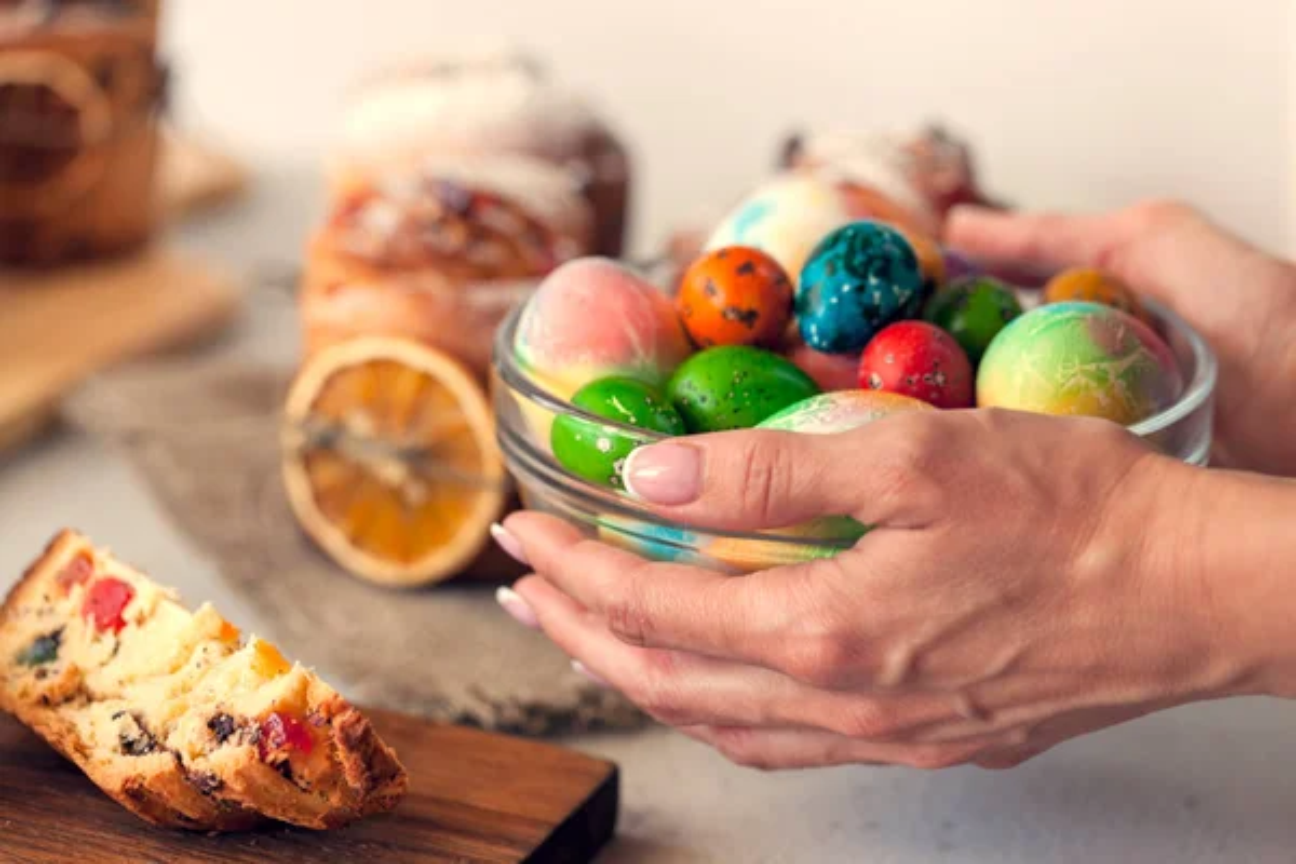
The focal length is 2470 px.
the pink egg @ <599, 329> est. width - 1.7 in
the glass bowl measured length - 6.7 in
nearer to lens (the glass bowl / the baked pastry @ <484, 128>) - the glass bowl
